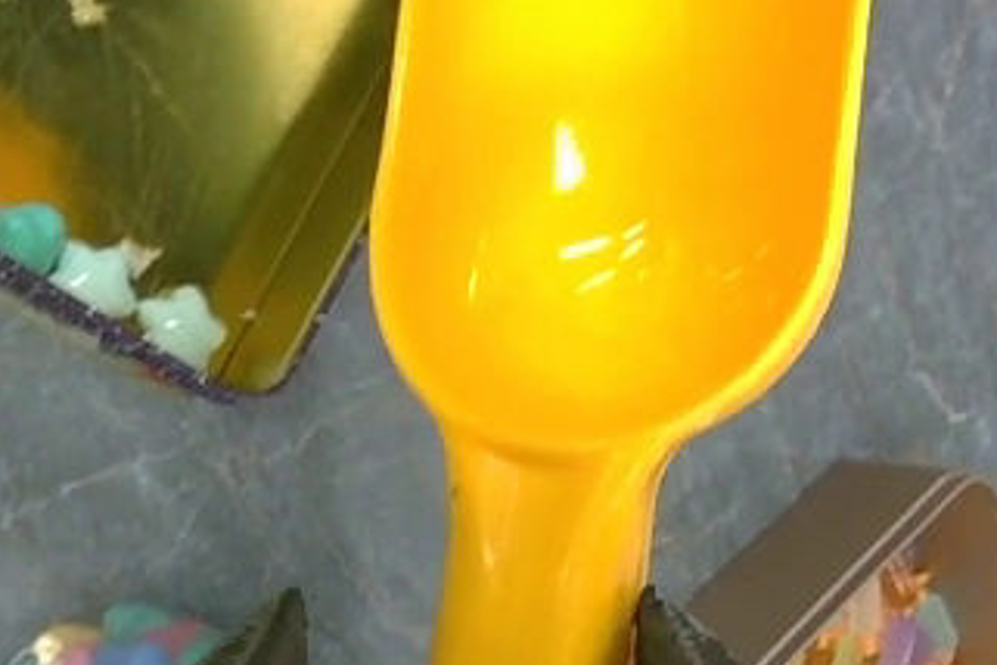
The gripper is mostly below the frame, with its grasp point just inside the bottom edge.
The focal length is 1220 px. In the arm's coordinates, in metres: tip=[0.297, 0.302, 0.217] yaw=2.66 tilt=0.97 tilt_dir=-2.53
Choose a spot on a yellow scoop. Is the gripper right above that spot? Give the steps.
Yellow scoop: at (607, 228)
Going straight down, the gripper lands at: (473, 635)
Gap right in the image ≈ 0.018 m
Gap up in the image ≈ 0.050 m
Image right, in the arm's axes = (cos(yaw), sin(yaw)) = (cos(2.66), sin(2.66)) = (-0.886, 0.463)
Image up, in the arm's axes = (-sin(yaw), cos(yaw)) = (-0.463, -0.886)
Move = gap right × image right + gap up × image up = 0.018 × (-0.886, 0.463) + 0.050 × (-0.463, -0.886) = (-0.039, -0.036) m
New position = tip + move = (0.297, 0.302) + (-0.039, -0.036) = (0.258, 0.266) m
Length of the move = √((-0.039)² + (-0.036)²) = 0.053 m
Lined up (within 0.02 m)? 0.053 ≥ 0.02, so no
